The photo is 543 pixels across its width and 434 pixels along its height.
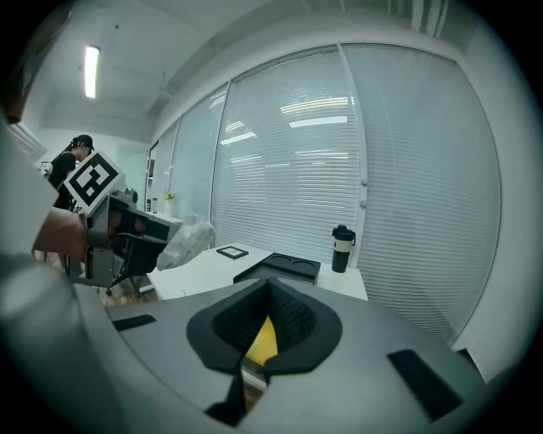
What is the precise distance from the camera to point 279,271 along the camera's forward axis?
0.40 metres

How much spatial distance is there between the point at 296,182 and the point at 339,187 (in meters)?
0.23

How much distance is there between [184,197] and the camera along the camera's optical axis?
1262mm

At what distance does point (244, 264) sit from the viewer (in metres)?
0.57

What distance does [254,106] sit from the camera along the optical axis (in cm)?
82.4

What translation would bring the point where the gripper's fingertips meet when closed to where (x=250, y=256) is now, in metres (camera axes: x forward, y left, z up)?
(0.559, 0.107, -0.174)

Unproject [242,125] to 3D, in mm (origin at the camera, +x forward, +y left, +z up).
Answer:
(876, 234, 704)

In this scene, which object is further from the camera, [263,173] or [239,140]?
[239,140]

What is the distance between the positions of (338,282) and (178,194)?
1.73 metres

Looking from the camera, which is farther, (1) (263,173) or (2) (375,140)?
(1) (263,173)

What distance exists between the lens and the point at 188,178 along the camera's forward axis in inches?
48.01

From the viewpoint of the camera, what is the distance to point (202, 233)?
0.519 ft

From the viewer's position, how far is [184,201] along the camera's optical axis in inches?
49.57

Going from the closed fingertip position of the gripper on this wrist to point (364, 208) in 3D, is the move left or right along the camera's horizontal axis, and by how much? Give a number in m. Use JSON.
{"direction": "right", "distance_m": 0.444}

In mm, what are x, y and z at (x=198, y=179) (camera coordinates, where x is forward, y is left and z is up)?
(1130, 722, 343)

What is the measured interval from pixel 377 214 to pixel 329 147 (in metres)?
0.42

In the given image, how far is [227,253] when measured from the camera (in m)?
0.64

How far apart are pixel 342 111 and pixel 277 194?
626mm

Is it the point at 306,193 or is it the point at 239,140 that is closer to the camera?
the point at 306,193

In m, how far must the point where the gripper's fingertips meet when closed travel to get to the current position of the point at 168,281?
0.45

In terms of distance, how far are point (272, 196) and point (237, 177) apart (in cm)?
32.2

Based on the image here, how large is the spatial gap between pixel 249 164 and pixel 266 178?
0.19 meters

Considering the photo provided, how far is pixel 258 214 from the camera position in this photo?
82.5 cm

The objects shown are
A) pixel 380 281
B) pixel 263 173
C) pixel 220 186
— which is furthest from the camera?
pixel 220 186

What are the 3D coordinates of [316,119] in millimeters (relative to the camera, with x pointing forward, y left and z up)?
(625, -262, 551)

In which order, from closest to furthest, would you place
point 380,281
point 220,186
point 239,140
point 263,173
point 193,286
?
point 193,286
point 380,281
point 263,173
point 239,140
point 220,186

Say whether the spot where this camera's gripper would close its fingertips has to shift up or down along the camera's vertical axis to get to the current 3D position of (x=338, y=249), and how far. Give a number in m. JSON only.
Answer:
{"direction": "down", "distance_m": 0.102}
